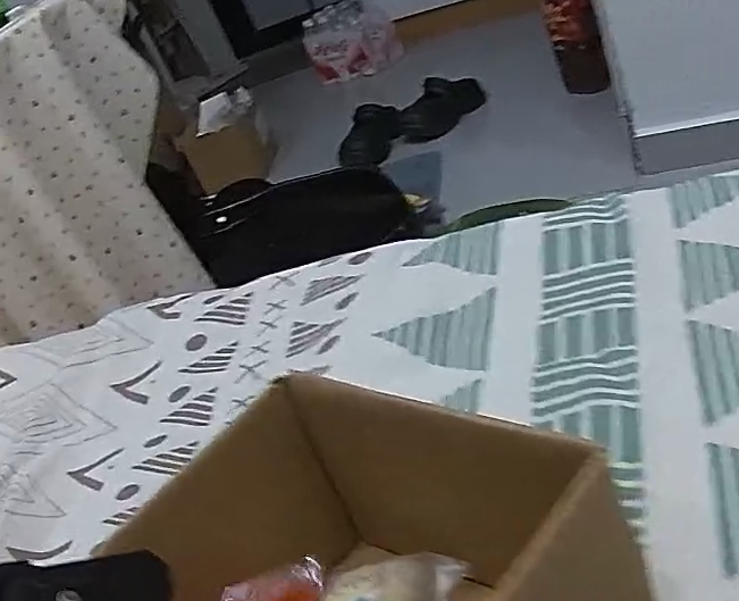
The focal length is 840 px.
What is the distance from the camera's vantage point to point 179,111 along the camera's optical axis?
2.29 meters

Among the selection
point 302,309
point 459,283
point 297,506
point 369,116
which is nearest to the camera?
point 297,506

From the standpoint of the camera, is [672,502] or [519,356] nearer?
[672,502]

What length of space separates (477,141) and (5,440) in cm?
140.4

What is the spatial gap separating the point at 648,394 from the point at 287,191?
987mm

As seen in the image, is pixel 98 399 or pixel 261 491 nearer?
pixel 261 491

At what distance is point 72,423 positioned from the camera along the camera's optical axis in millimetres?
596

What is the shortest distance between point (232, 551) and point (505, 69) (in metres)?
1.99

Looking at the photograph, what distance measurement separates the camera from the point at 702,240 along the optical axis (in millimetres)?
461

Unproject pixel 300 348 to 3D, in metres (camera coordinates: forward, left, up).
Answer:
(0.553, 0.045, -0.031)

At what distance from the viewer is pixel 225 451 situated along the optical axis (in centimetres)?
32.7

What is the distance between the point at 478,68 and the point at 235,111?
651 mm

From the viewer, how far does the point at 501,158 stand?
1.74 m

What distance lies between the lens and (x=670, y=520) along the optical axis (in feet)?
1.04

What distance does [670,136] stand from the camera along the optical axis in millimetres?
1437

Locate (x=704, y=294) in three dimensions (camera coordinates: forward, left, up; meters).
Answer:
(0.424, -0.175, 0.006)

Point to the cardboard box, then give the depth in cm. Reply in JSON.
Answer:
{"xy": [431, 523], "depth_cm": 32.8}

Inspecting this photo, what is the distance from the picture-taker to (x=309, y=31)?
100.01 inches
